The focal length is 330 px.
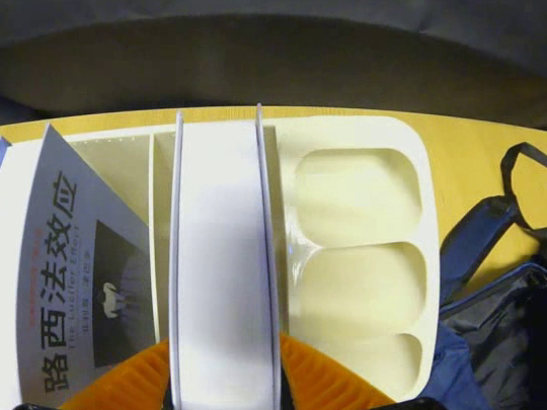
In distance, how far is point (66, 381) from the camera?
0.333ft

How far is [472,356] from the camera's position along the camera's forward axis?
0.918ft

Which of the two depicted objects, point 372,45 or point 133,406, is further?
point 372,45

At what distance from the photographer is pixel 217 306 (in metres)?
0.11

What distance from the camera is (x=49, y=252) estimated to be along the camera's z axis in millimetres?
111

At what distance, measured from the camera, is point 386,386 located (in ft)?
0.57

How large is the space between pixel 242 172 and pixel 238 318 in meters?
0.07

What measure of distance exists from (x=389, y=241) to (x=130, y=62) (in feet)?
1.14

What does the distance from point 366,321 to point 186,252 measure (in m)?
0.12

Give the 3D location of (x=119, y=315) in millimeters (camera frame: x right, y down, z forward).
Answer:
(-92, 78, 170)

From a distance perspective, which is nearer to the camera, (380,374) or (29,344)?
(29,344)

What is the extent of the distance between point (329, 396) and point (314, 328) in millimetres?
88

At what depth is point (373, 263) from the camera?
0.622 feet

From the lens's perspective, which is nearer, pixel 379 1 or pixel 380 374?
pixel 380 374

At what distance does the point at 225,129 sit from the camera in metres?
0.15

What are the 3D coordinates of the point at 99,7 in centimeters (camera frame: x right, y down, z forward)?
(-16.7, -23.3, 23.4)

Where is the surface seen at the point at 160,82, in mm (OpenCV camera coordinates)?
(-138, -177, 361)

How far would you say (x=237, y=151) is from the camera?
0.14 metres

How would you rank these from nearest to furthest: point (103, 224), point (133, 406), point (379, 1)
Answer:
point (133, 406)
point (103, 224)
point (379, 1)

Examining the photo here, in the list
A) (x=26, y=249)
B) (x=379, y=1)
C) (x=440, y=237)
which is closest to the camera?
(x=26, y=249)

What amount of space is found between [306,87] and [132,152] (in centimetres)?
26.7

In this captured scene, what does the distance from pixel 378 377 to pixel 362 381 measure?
0.10 metres

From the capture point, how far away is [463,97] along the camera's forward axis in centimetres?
38.3
